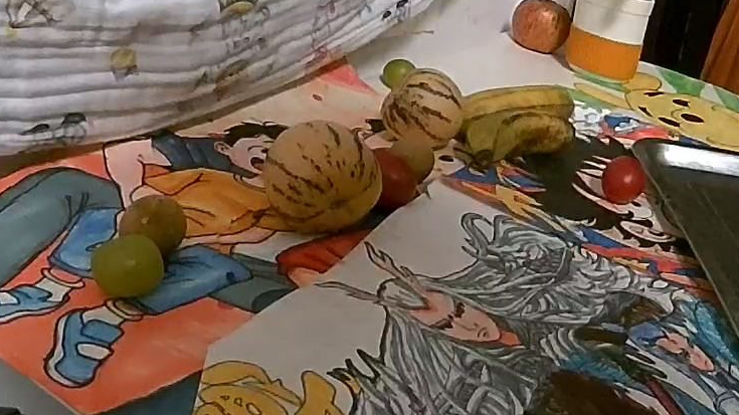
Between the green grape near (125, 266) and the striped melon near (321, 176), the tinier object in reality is the green grape.
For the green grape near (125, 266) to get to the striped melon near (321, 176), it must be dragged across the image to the right.
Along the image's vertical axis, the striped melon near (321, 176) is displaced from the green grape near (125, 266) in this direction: up.
